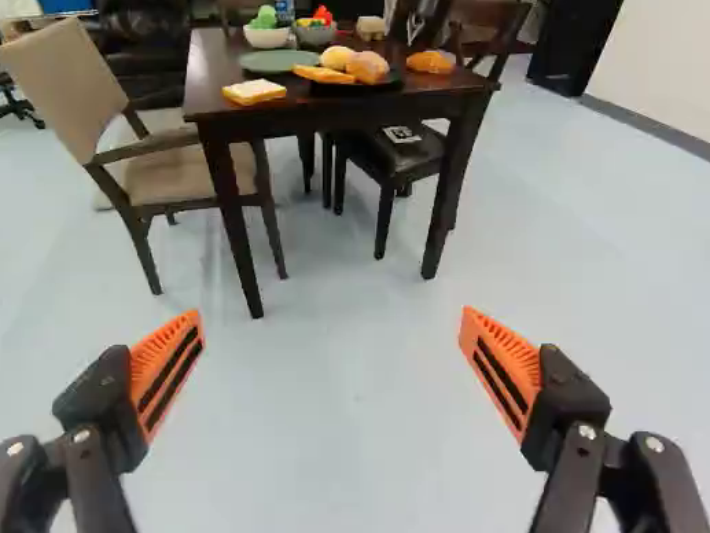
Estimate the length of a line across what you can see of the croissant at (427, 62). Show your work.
Real size: about 13.2 cm
Endpoints: (407, 62), (455, 62)
Size in the image = 455 - 407 = 48 px
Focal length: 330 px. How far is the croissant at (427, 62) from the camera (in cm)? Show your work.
Depth = focal length * real size / size in the image = 330 * 13.2 / 48 = 90.8 cm
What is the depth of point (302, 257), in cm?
140.5
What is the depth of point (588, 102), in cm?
287.5
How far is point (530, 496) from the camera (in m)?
0.78
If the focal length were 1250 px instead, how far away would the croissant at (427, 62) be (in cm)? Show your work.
Depth = focal length * real size / size in the image = 1250 * 13.2 / 48 = 343.8 cm
